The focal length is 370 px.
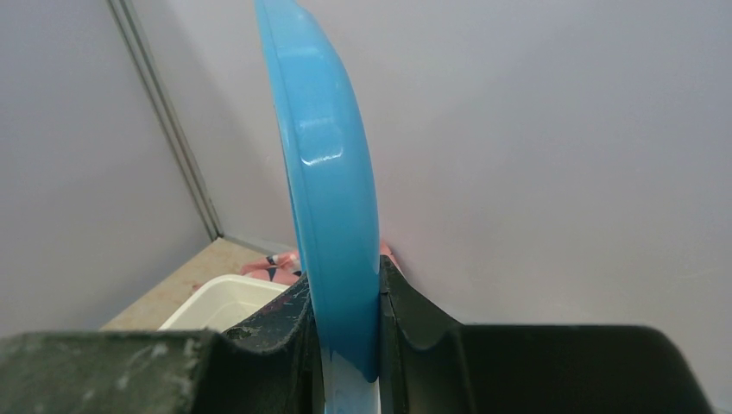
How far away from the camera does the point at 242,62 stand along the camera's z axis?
2.147ft

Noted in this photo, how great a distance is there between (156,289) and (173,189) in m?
0.24

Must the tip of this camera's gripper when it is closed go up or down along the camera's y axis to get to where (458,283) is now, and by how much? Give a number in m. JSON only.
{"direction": "down", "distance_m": 0.113}

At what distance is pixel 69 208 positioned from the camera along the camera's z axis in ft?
2.33

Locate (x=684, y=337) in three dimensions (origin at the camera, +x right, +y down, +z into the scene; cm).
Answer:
(44.2, 17.8, 51.3)

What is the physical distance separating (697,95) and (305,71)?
45.7cm

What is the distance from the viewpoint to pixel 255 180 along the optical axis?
0.82 meters

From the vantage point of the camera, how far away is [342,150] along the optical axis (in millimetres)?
86

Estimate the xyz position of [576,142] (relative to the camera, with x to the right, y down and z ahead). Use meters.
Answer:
(0.256, -0.082, 0.453)

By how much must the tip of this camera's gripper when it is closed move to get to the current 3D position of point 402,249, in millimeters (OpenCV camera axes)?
(72, 55, 553)

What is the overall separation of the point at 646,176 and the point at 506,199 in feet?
0.55

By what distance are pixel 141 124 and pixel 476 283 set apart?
0.76m

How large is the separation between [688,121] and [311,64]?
464 millimetres

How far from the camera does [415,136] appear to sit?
561mm

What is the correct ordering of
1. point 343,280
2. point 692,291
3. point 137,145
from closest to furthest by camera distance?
point 343,280 < point 692,291 < point 137,145

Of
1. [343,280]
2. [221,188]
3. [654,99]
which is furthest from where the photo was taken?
[221,188]

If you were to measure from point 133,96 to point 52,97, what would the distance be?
140 millimetres

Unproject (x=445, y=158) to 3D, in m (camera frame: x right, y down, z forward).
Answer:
(0.118, -0.076, 0.555)

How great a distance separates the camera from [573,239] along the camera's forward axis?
1.705 feet

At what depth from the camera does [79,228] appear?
732 mm

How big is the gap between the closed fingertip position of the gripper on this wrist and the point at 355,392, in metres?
0.06

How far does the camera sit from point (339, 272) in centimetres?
9.0

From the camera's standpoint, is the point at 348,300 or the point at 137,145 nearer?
the point at 348,300

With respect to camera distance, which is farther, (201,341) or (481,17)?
(481,17)

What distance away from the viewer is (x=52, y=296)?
0.72 metres

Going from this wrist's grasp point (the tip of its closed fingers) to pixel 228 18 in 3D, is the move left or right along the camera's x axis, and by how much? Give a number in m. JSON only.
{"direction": "left", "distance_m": 0.227}
